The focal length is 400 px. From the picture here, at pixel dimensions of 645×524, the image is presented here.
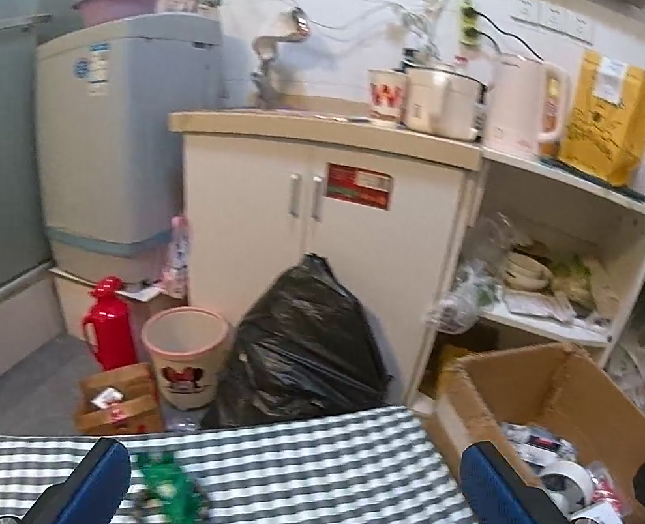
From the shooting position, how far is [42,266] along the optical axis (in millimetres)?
1178

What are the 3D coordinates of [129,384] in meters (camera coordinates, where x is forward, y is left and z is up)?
(0.800, 0.434, -0.264)

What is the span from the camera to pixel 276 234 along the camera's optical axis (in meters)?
0.978

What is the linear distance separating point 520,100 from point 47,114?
1261 millimetres

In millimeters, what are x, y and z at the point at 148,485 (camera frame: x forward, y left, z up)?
(290, 153, -193)

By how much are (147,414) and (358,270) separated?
57.7cm

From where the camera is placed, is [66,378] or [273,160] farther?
[66,378]

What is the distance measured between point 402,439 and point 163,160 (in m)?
0.947

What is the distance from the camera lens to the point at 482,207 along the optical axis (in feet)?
3.204

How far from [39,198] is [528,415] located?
4.850 feet

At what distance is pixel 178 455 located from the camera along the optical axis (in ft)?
1.191

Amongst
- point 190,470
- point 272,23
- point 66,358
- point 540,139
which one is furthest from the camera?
point 66,358

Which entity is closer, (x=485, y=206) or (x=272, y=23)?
(x=485, y=206)

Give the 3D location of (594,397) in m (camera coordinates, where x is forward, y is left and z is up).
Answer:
(0.420, -0.363, -0.159)

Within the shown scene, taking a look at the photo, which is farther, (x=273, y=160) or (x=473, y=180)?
(x=273, y=160)

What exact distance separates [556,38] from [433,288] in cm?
86.0

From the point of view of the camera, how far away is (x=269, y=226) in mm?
978

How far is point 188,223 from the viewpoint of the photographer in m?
1.057

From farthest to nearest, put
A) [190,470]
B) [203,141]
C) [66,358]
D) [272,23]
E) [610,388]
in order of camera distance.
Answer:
[66,358] → [272,23] → [203,141] → [610,388] → [190,470]

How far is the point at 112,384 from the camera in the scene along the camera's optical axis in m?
0.795

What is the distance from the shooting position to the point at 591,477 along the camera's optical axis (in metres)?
0.333

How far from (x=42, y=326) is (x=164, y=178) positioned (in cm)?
75.5

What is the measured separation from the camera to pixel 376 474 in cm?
37.3
